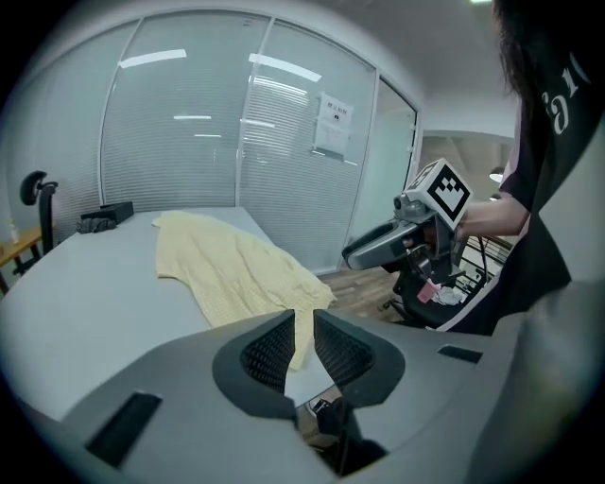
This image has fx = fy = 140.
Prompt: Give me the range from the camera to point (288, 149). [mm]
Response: Approximately 914 mm

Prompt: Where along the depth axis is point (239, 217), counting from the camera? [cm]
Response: Approximately 67.4 cm

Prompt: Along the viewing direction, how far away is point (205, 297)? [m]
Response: Approximately 0.201 m

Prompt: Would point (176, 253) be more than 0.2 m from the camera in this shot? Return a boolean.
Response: True

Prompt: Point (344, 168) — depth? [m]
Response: Approximately 1.146 m

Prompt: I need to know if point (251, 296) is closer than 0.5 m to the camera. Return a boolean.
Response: True

